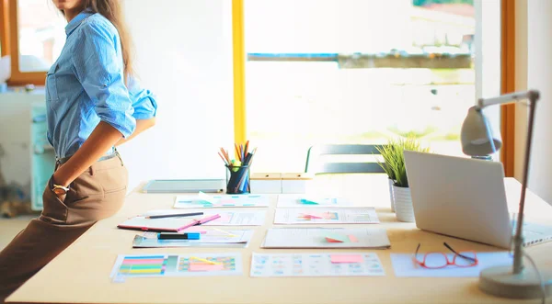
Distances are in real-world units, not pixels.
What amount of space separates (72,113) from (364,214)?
996 mm

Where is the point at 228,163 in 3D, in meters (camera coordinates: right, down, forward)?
(-0.19, 0.04, 2.45)

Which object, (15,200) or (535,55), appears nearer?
(535,55)

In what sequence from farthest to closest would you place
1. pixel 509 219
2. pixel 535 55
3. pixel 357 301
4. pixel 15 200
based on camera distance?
1. pixel 15 200
2. pixel 535 55
3. pixel 509 219
4. pixel 357 301

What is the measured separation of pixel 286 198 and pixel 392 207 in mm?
421

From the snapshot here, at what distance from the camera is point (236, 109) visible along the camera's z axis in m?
3.91

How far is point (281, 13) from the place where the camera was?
3859mm

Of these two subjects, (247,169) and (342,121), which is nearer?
(247,169)

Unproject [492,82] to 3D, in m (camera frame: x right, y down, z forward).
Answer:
(1.33, -0.43, 3.76)

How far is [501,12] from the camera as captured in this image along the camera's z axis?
12.2 feet

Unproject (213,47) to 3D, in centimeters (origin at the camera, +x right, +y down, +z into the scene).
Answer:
(-38, -64, 375)

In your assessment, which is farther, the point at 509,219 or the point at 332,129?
the point at 332,129

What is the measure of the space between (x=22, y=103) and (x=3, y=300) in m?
2.78

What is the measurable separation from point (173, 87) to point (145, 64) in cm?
22

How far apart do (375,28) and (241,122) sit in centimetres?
103

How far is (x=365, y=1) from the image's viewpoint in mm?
3812

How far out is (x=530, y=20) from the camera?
11.3 feet

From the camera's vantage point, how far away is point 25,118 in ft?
14.6

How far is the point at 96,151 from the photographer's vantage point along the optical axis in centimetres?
189

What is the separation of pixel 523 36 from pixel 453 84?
1.68 ft

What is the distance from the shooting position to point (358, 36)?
385cm

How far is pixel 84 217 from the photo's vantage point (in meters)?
1.96

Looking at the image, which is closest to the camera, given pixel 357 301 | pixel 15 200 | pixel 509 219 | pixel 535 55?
pixel 357 301
